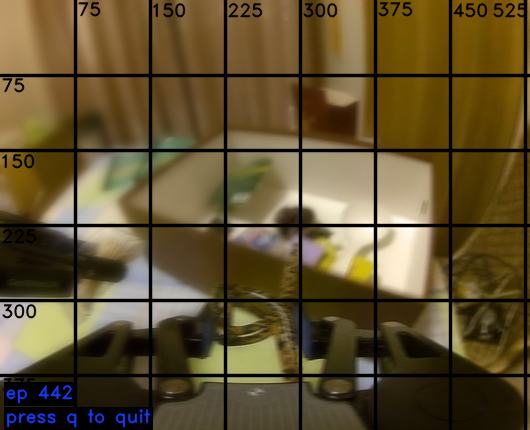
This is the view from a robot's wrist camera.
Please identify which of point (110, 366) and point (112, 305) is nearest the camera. point (110, 366)
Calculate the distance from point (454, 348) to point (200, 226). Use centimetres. 40.1 centimetres
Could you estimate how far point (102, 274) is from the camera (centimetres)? 17.8 centimetres
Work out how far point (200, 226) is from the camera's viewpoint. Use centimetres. 43.8 centimetres
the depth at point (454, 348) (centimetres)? 23.2 centimetres
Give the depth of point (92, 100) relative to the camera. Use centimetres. 144.6 centimetres
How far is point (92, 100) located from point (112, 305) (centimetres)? 169.6 centimetres
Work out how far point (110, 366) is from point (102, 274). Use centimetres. 14.7 centimetres
